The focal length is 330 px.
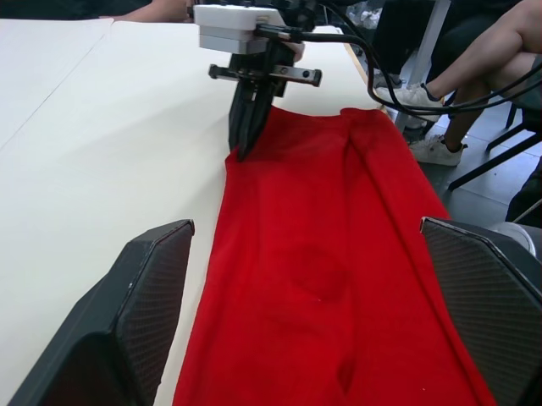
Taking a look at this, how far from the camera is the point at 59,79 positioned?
0.405 m

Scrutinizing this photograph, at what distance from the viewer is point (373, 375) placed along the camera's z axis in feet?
0.547

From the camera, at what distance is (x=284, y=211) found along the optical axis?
245 mm

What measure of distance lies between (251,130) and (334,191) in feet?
0.276

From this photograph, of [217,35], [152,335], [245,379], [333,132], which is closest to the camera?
[152,335]

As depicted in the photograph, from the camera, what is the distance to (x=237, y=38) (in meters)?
0.220

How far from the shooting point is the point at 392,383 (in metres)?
0.163

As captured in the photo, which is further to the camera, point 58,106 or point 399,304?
point 58,106

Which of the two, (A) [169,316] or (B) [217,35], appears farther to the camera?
(B) [217,35]

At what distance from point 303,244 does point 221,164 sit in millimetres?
106

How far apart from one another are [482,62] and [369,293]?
1010 millimetres

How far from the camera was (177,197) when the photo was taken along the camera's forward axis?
0.252 m

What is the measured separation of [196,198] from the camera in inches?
9.92

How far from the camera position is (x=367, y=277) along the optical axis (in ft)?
0.685

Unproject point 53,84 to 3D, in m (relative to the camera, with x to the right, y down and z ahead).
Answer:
(-0.262, -0.143, 0.397)

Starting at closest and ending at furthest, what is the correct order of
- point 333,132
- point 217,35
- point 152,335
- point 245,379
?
1. point 152,335
2. point 245,379
3. point 217,35
4. point 333,132

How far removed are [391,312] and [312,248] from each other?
0.061 m

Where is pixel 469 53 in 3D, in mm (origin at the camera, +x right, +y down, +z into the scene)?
(566, -425, 939)

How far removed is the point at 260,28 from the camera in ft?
0.732

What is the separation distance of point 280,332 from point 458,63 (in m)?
1.045

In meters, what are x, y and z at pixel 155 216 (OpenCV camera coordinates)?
(-0.083, 0.010, 0.238)

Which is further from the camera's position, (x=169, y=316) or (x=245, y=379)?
(x=245, y=379)

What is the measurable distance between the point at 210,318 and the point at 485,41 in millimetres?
1108
